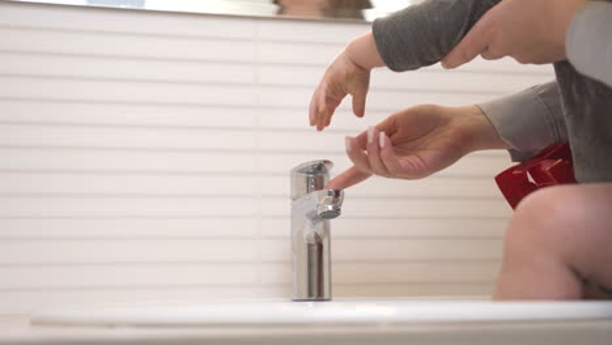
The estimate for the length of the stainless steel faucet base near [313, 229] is 0.5 ft.
